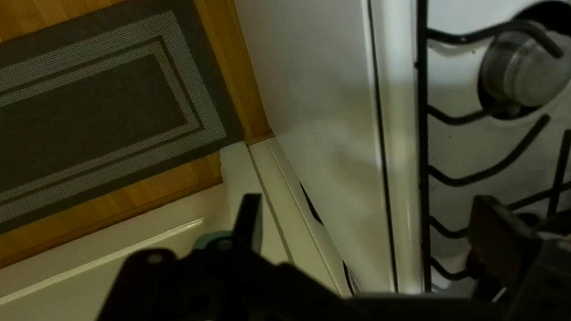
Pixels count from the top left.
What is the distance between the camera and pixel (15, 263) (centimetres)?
Depth: 130.7 centimetres.

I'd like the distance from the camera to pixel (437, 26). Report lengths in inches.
Roughly 11.1 inches from the viewpoint.

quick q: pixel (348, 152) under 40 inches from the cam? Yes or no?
yes

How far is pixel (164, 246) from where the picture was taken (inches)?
Close to 46.1 inches.

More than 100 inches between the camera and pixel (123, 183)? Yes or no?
no

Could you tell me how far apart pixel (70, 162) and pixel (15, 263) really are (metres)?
Roughly 0.442 metres.

